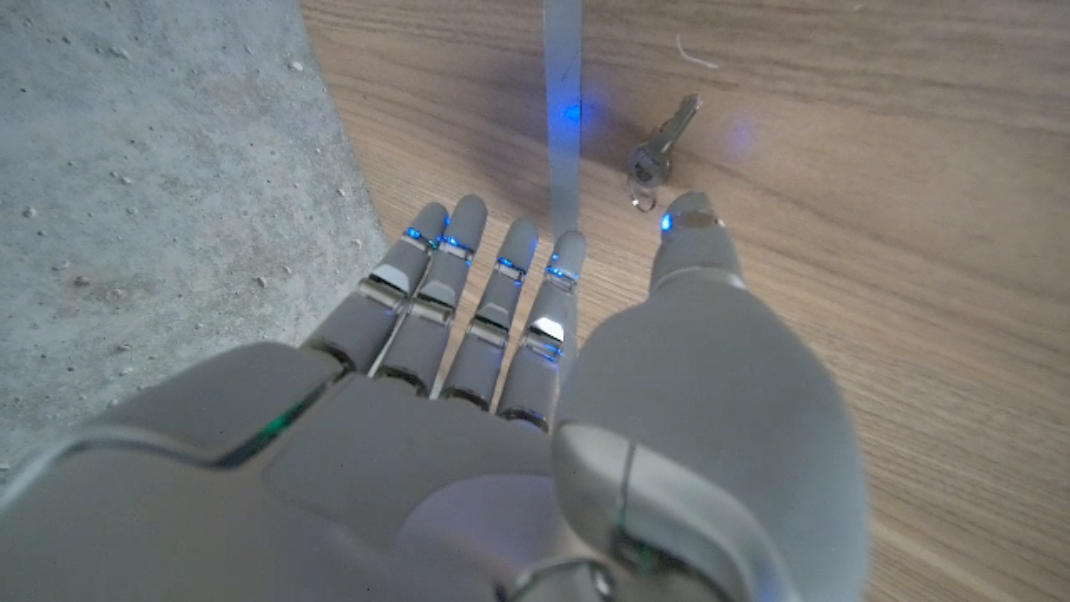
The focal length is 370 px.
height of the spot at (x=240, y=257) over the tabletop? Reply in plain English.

Its height is 115mm.

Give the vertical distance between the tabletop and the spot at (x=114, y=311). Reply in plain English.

It's 190mm up.

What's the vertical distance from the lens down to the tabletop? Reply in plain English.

It's 155mm up.

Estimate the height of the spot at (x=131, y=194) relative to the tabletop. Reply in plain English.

It's 142mm up.

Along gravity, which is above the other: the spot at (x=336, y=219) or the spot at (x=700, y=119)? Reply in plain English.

The spot at (x=336, y=219) is higher.

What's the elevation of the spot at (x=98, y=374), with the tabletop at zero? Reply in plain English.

It's 221mm up.

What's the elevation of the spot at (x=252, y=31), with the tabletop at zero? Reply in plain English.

Its height is 33mm.

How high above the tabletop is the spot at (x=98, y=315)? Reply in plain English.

Its height is 197mm.

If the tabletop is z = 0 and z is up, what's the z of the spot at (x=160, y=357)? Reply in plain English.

Its height is 193mm.

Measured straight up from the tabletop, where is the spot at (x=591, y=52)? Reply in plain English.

Its height is 0mm.

